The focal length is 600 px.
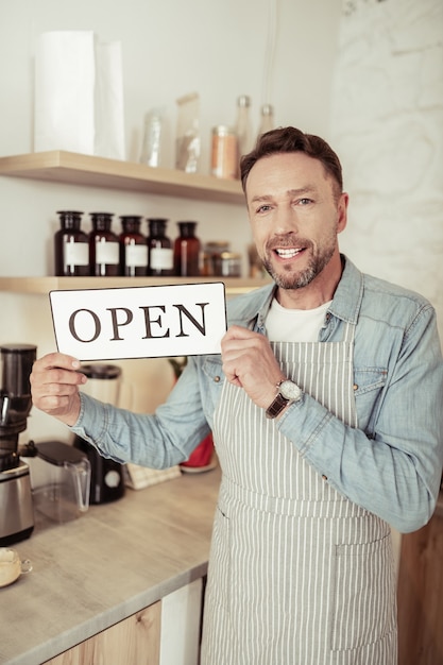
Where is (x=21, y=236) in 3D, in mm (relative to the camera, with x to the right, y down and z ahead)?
(-547, -263, 1635)

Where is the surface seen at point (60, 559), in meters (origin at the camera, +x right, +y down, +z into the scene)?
(-0.37, 0.51, 1.35)

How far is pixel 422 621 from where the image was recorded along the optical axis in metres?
1.82

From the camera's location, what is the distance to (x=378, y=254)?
2.34 metres

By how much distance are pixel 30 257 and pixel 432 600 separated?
1.56 meters

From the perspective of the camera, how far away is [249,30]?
2184mm

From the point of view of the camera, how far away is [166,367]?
6.89 feet

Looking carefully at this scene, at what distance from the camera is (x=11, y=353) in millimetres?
1442

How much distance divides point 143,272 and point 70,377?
25.3 inches

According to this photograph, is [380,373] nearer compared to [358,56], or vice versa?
[380,373]

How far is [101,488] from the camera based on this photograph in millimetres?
1663

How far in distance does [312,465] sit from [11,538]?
783 millimetres

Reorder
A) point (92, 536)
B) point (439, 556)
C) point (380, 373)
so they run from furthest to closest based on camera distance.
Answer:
1. point (439, 556)
2. point (92, 536)
3. point (380, 373)

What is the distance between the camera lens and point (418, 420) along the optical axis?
1.03 metres

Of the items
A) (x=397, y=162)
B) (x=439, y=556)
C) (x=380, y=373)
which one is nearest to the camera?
(x=380, y=373)

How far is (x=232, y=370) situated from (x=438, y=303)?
4.48ft

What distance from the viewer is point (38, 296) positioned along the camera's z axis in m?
1.72

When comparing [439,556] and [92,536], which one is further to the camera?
[439,556]

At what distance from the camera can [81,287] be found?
1.50m

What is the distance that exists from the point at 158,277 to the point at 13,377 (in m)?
0.50

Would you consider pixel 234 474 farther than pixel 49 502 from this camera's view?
No

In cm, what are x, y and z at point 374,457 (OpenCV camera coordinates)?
(26, 21, 100)

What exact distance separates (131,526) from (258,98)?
1616 millimetres
